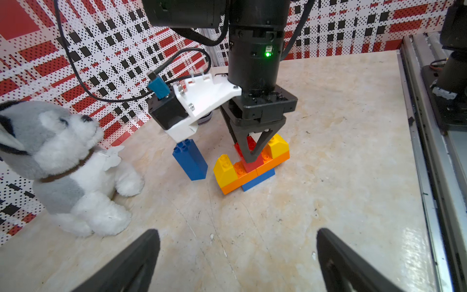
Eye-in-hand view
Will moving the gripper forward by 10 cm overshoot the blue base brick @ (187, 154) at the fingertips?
No.
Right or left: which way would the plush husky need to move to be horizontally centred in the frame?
Right.
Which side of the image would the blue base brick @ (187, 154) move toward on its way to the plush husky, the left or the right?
Left.
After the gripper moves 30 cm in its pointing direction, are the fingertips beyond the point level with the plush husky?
Yes.
